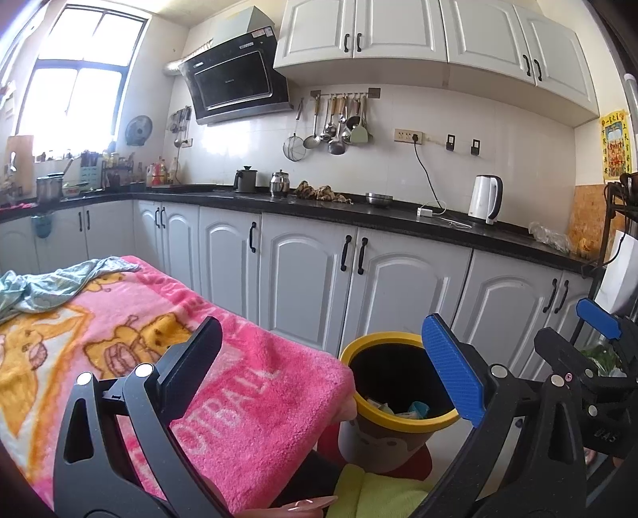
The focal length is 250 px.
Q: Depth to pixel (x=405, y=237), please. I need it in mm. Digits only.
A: 760
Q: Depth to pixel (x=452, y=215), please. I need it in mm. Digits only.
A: 1107
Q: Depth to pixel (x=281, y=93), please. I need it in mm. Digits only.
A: 1274
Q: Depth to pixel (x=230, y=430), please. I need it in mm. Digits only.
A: 206
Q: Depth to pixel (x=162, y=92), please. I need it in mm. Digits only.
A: 1723
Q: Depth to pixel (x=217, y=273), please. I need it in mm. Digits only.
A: 1145
